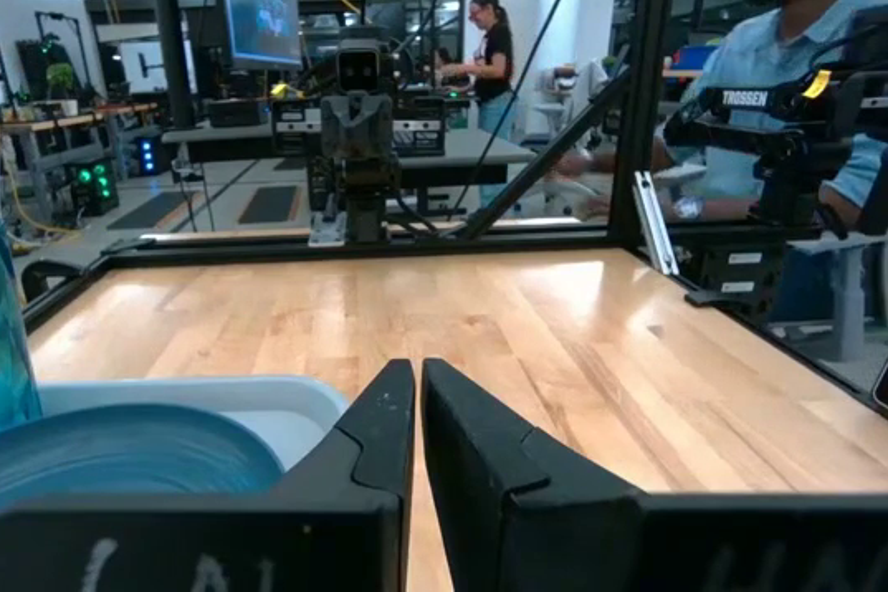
**Question:** How deep is the plate seen at [81, 468] relative to the fingertips, in the gripper's pointing direction? Tell me briefly.
**Answer:** Roughly 192 millimetres.

**Question:** In the wrist camera image, what side-to-side and up-down translation aligns the tool tip with the plate seen at [81, 468]? Tell me briefly.
**Answer:** You'd go 197 millimetres to the left and 168 millimetres down.

